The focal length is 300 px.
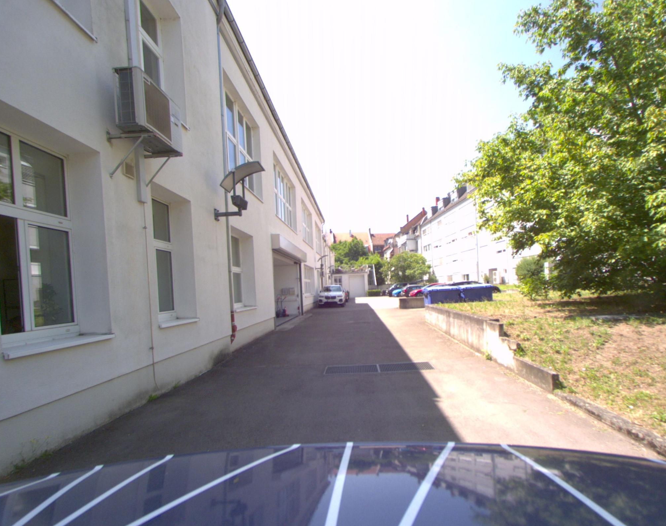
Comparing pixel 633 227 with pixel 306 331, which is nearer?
pixel 633 227

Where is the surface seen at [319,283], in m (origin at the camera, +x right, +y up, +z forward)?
(-1.10, -1.89, 27.42)

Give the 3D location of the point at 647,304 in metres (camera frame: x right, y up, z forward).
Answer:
(8.05, -1.05, 7.10)

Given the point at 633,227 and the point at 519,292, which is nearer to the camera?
the point at 633,227

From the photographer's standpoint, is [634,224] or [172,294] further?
[634,224]

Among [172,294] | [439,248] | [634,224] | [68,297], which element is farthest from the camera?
[439,248]

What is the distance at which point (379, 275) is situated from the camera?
5761cm

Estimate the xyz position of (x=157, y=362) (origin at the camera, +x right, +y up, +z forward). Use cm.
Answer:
(-269, -154, 466)

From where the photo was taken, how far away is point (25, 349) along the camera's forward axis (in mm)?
3310

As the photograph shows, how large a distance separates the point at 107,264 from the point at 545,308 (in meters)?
9.67

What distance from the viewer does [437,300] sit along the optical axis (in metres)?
11.1

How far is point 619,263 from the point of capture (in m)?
5.07

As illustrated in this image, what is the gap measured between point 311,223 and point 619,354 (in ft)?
70.7

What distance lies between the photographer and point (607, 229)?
535 cm

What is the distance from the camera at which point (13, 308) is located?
326 centimetres

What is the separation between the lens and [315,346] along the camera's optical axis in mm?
8648

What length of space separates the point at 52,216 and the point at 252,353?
17.7 feet

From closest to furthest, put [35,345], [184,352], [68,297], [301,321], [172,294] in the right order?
[35,345] → [68,297] → [184,352] → [172,294] → [301,321]

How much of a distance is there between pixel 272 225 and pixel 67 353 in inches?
364

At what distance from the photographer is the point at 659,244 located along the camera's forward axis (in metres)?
4.49

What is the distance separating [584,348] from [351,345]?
535 cm

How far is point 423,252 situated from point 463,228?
1686cm

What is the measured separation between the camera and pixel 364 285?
157 feet
